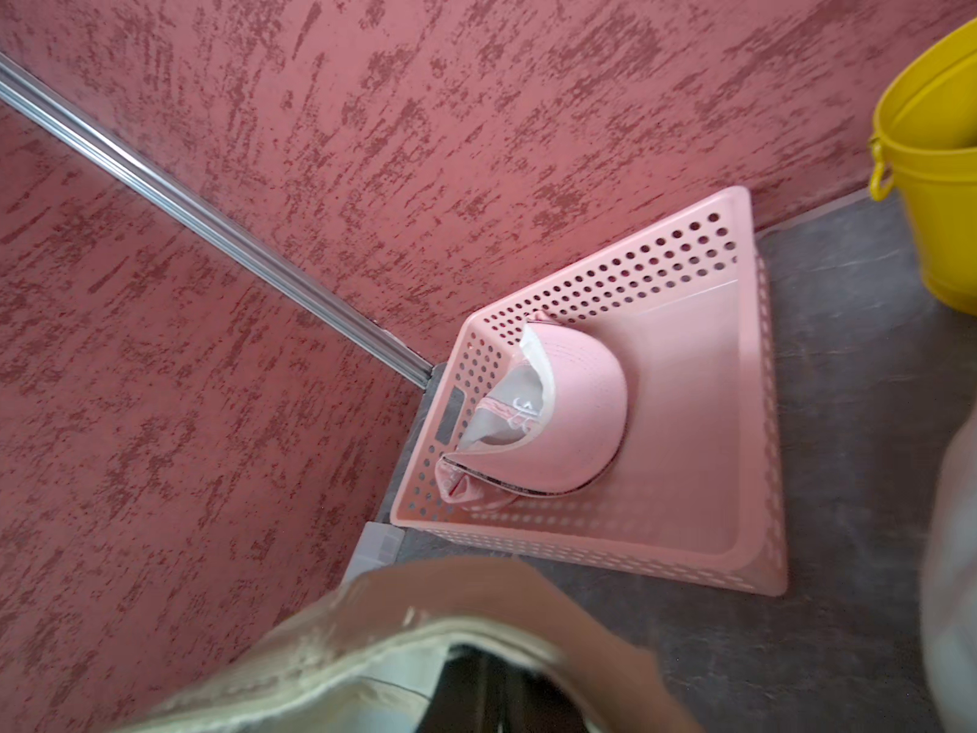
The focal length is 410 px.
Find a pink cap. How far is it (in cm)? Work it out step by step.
Position in the image: (566, 451)
Edge pixels: (506, 490), (601, 343)
Span in pixels = sqrt((601 - 506)^2 + (490 - 343)^2) = 175 px
Physical span: about 15.3 cm
Distance = focal length * physical span / span in pixels = 410 * 15.3 / 175 = 35.8 cm
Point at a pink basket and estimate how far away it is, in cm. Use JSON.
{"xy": [680, 515], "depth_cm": 29.1}
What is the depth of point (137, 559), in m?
0.49
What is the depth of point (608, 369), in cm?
37.8
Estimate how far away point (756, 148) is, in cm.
34.6
